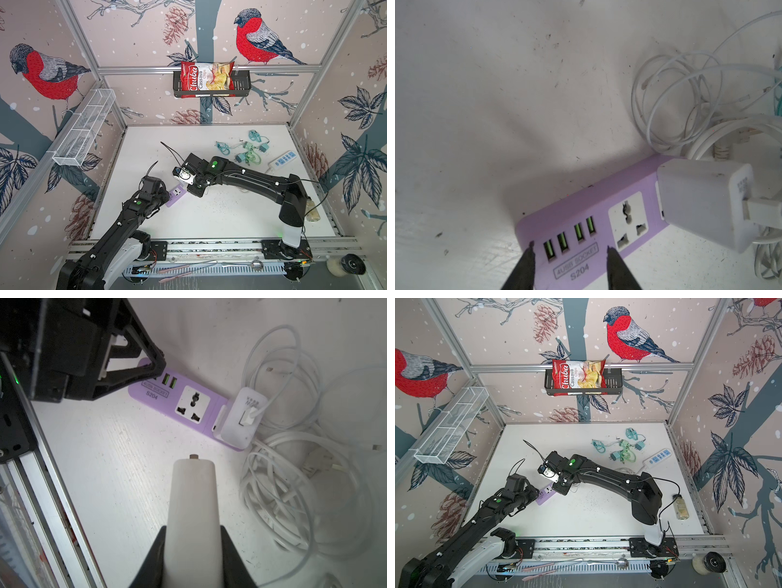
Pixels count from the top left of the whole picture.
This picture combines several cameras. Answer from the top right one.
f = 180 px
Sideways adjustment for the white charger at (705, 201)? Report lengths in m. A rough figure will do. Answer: For the white charger at (705, 201): 0.09 m to the right.
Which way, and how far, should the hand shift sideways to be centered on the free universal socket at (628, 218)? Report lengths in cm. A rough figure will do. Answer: 5 cm to the right, approximately.
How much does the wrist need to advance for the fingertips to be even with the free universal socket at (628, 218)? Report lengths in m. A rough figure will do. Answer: 0.04 m.
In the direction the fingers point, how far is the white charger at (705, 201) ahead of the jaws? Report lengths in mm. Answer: 31 mm ahead.
